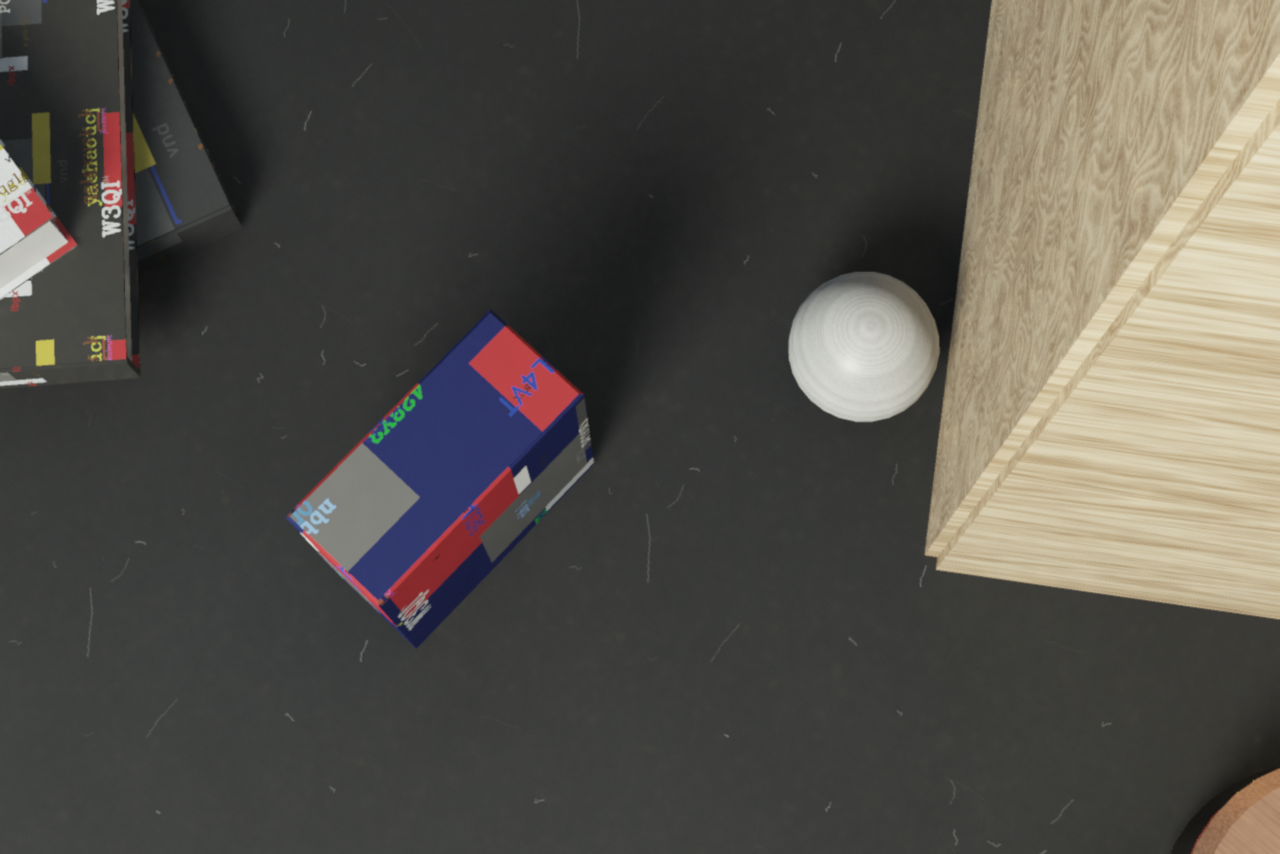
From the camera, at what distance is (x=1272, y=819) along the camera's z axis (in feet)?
1.800

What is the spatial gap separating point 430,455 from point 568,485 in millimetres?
82

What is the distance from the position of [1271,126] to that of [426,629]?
1.161 feet

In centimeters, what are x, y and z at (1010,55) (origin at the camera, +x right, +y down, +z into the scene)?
(9.3, -9.3, 55.9)

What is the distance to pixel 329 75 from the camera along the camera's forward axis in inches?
24.84

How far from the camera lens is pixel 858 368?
1.879 ft

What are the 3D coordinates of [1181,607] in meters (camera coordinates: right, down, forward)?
(0.145, 0.048, 0.596)

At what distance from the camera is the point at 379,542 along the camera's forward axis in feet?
1.697

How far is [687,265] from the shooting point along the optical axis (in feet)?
2.027

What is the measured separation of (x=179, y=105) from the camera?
0.611 m

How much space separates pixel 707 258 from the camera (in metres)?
0.618

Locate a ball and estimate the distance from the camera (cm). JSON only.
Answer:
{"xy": [863, 346], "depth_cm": 57.2}

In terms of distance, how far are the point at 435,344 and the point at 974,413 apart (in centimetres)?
16.3

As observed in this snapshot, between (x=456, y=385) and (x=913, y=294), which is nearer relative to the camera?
(x=456, y=385)

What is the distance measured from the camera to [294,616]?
23.52 inches

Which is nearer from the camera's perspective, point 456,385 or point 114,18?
point 456,385

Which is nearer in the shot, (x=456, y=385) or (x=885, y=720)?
(x=456, y=385)

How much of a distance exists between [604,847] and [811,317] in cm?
14.9
